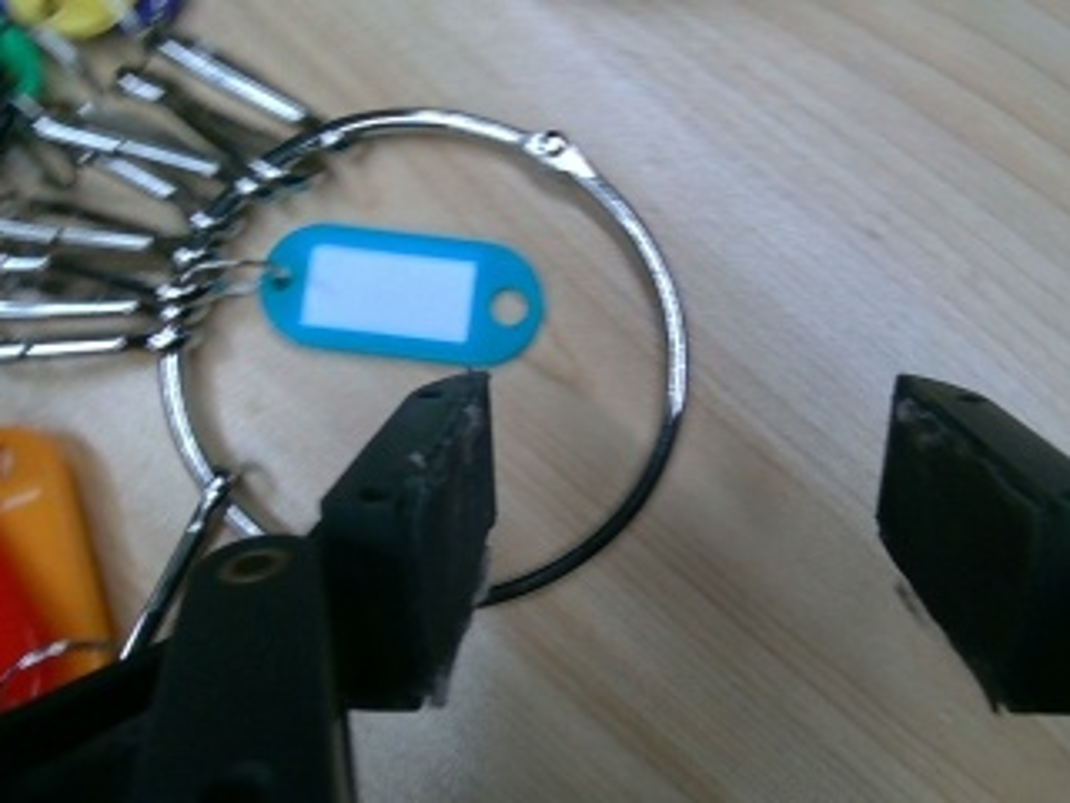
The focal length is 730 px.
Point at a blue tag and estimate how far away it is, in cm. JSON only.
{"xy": [389, 292], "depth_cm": 12.7}
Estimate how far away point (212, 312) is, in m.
0.127
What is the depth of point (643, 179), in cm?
13.6
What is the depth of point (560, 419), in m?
0.130
